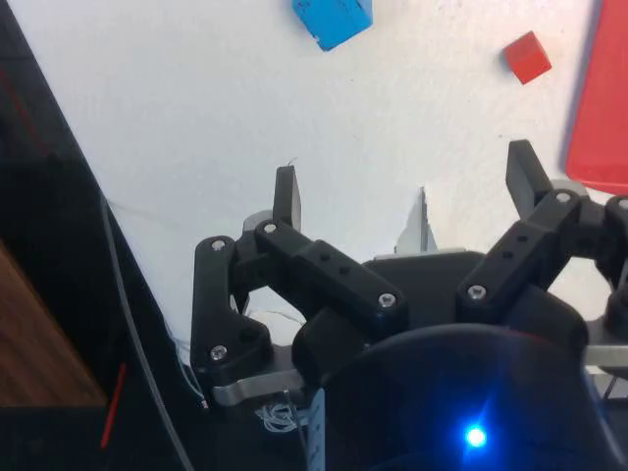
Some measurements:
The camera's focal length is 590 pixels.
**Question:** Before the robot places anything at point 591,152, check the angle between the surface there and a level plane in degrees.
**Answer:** 1

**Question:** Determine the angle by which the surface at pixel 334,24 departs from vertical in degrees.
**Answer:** 89

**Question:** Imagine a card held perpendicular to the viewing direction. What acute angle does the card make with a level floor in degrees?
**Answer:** 46

